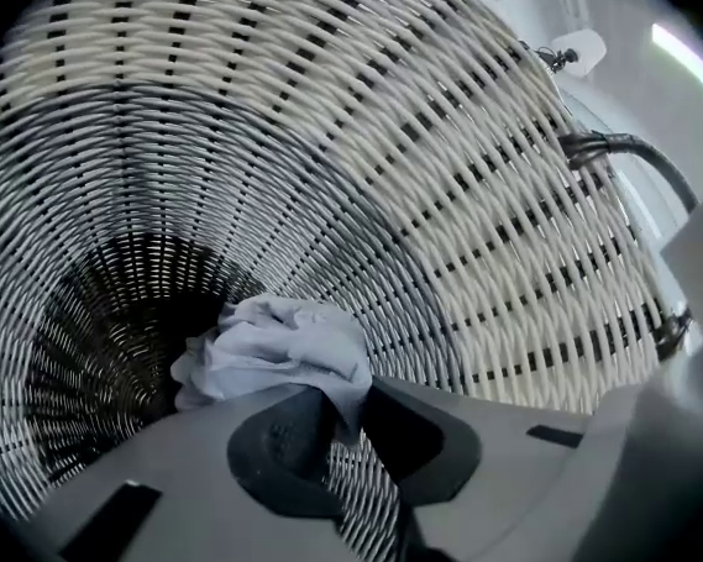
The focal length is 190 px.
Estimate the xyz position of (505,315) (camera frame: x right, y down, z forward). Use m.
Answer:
(0.100, 0.022, 0.100)

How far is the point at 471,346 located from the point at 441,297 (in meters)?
0.041

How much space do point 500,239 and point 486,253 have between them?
0.043 feet

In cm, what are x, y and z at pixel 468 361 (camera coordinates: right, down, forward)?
(8.3, 5.7, 11.3)

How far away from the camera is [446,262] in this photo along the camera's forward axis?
120 millimetres

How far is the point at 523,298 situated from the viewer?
0.092 m

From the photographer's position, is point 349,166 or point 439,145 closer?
point 439,145

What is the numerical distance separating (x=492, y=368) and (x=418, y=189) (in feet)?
0.421

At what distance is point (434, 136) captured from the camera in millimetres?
87

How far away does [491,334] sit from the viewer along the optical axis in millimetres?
106

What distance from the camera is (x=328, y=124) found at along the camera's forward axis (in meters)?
0.095

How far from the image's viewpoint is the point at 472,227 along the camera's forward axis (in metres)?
0.104

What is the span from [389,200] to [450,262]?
0.193ft

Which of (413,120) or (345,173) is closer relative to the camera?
(413,120)

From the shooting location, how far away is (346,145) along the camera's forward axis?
0.340ft

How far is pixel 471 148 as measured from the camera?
0.083m
